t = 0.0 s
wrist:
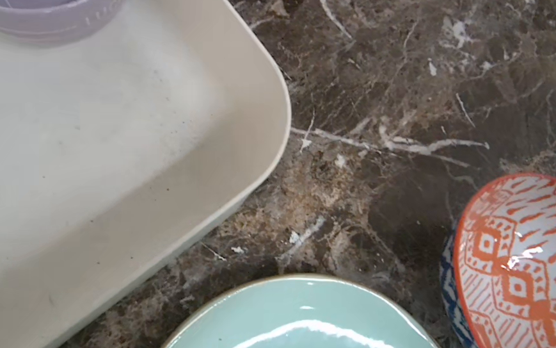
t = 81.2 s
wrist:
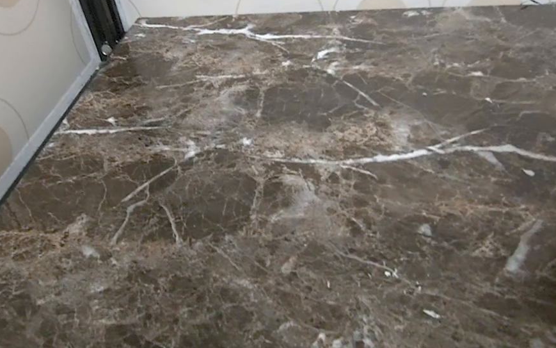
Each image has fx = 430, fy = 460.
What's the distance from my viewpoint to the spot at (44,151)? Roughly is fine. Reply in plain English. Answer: Somewhere near 34 cm.
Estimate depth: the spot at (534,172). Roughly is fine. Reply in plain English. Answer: Somewhere near 29 cm.
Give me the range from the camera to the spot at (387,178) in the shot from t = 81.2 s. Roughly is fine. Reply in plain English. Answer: I'd estimate 30 cm.
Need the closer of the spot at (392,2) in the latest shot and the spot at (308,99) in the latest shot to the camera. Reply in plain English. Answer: I'd say the spot at (308,99) in the latest shot.
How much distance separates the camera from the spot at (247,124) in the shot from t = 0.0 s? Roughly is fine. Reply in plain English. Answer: It's roughly 29 cm from the lens.
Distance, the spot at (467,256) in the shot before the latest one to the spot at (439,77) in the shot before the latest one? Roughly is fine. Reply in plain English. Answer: Roughly 13 cm.
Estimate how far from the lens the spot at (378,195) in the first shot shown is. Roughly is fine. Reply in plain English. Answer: Roughly 30 cm.
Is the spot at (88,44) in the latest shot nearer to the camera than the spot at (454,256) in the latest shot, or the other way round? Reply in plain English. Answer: the spot at (454,256) in the latest shot
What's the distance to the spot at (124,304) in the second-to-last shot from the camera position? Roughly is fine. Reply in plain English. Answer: It's roughly 25 cm from the lens.
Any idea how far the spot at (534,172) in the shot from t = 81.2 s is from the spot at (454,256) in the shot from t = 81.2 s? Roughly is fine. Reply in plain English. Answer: Roughly 9 cm in a straight line.
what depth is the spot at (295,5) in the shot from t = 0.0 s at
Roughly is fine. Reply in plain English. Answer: 34 cm.
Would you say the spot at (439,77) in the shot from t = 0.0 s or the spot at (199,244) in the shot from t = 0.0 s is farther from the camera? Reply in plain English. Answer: The farther one is the spot at (439,77) in the shot from t = 0.0 s.
